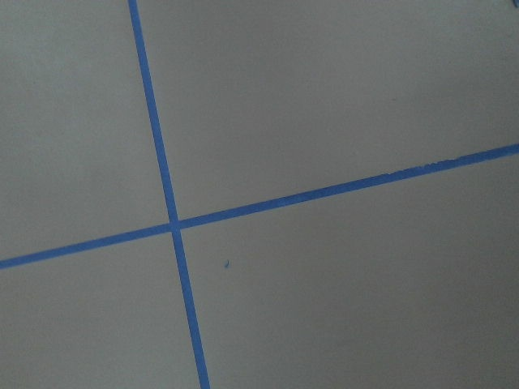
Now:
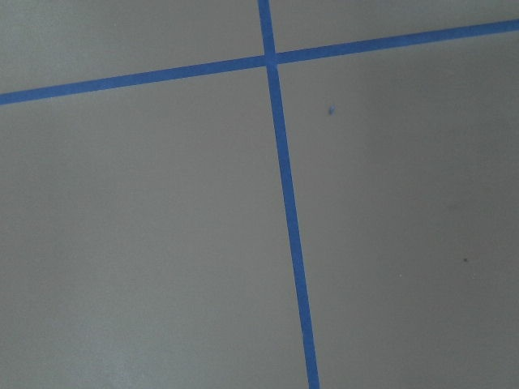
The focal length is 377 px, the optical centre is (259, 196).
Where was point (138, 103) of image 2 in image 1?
[73, 269]
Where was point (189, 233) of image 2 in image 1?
[117, 378]
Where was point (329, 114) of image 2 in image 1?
[226, 268]
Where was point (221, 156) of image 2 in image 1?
[140, 310]
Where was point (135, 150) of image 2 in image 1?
[72, 308]
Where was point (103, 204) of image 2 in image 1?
[48, 355]
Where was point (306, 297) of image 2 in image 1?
out of view
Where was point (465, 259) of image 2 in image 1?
out of view
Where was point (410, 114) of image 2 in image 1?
[295, 263]
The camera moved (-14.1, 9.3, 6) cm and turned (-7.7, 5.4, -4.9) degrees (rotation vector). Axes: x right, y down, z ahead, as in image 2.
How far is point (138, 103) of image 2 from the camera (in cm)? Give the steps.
Match in image 1: (73, 269)
Lens distortion: small
Without the rotation = (73, 269) rotated by (7.7, -5.4, 4.9) degrees = (26, 202)
Shift in x = 26 - 138 = -112 px
Pixels from centre = 26 - 259 = -233 px
Depth = (focal length * move right - pixels from centre * move ahead) / shift = (377 * (-14.1) - (-233) * 6) / (-112) = (-5315.7 - (-1398)) / (-112) = -3917.7 / (-112) = 35.0 cm
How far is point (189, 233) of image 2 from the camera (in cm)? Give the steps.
Match in image 1: (117, 378)
Lens distortion: small
Without the rotation = (117, 378) rotated by (7.7, -5.4, 4.9) degrees = (71, 311)
Shift in x = 71 - 189 = -118 px
Pixels from centre = 71 - 259 = -188 px
Depth = (focal length * move right - pixels from centre * move ahead) / shift = (377 * (-14.1) - (-188) * 6) / (-118) = (-5315.7 - (-1128)) / (-118) = -4187.7 / (-118) = 35.5 cm
